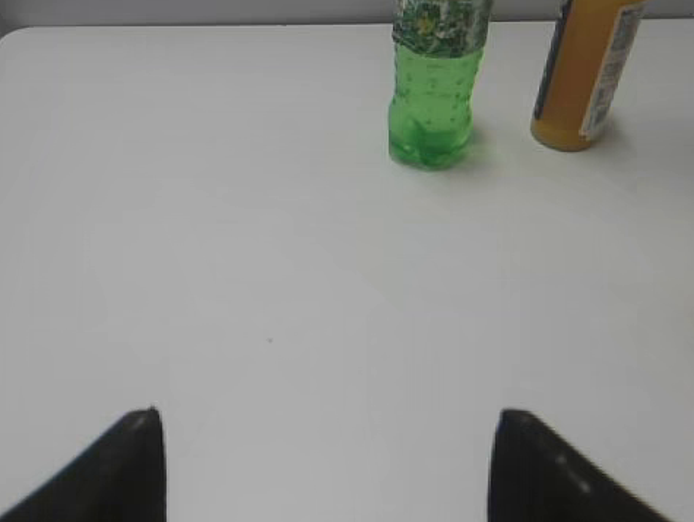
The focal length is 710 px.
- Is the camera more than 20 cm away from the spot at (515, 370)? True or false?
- True.
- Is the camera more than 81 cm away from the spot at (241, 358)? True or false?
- False.
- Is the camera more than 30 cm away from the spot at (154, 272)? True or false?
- True.
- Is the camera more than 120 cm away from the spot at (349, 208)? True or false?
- False.
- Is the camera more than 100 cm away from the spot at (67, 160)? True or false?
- False.
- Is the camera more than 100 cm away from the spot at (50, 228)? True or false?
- False.
